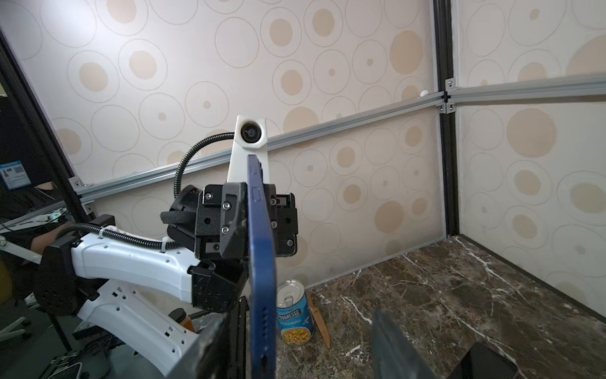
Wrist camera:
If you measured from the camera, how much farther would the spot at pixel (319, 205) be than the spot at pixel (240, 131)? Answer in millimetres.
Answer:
497 millimeters
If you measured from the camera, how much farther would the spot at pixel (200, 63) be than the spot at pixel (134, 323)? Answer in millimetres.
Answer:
207 millimeters
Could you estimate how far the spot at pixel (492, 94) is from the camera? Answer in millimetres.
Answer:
598 millimeters
